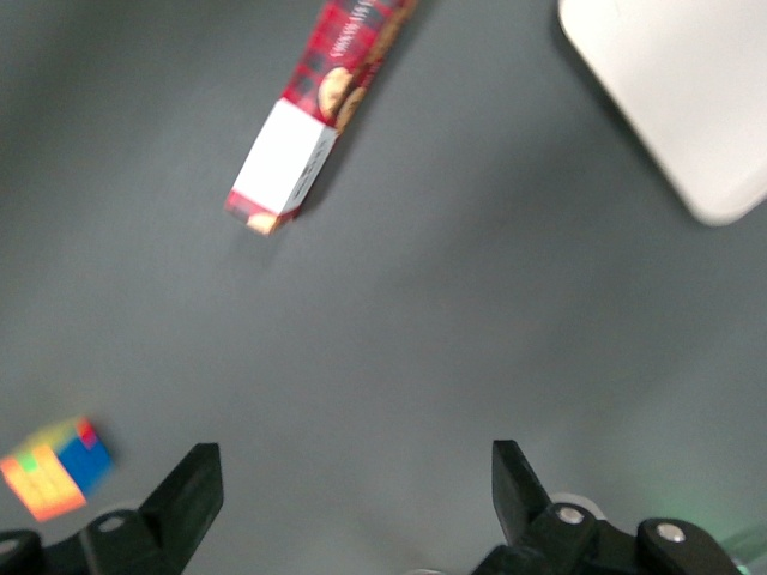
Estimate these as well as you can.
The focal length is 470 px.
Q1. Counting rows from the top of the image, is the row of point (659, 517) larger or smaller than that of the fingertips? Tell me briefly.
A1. The row number is larger for point (659, 517).

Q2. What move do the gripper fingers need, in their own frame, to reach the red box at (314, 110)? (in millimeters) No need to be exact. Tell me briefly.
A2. 41 mm left, 157 mm up and 213 mm forward to reach the red box at (314, 110).

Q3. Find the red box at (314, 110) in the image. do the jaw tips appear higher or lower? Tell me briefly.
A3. The jaw tips are lower in the image.

